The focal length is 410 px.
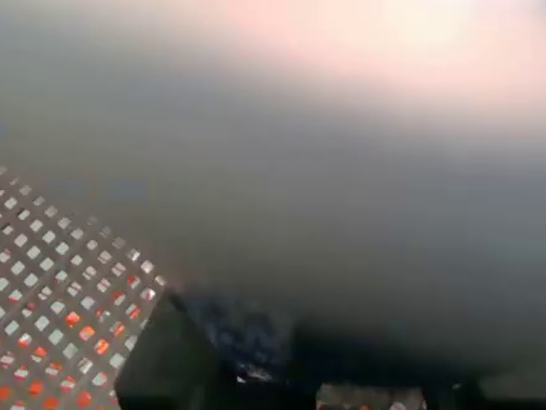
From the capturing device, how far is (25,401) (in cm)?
19.9

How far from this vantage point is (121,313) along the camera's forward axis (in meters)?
0.206

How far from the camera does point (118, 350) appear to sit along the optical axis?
20.4cm

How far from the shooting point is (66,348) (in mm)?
207

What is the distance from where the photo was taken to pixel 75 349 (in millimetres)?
206
